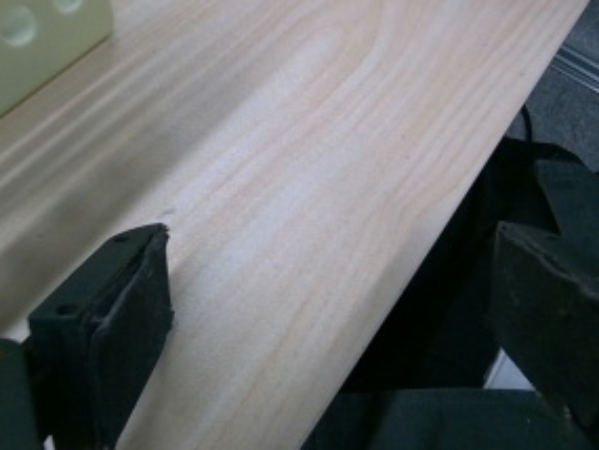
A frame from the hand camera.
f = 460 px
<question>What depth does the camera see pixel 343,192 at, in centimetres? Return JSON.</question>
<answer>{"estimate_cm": 12.5}</answer>
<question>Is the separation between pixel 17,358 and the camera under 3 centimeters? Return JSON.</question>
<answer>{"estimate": false}</answer>
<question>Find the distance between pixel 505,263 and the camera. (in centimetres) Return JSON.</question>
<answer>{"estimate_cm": 8.9}</answer>
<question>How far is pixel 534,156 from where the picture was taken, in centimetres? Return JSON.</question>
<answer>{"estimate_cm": 24.8}</answer>
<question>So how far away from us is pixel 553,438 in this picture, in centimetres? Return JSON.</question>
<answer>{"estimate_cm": 18.0}</answer>
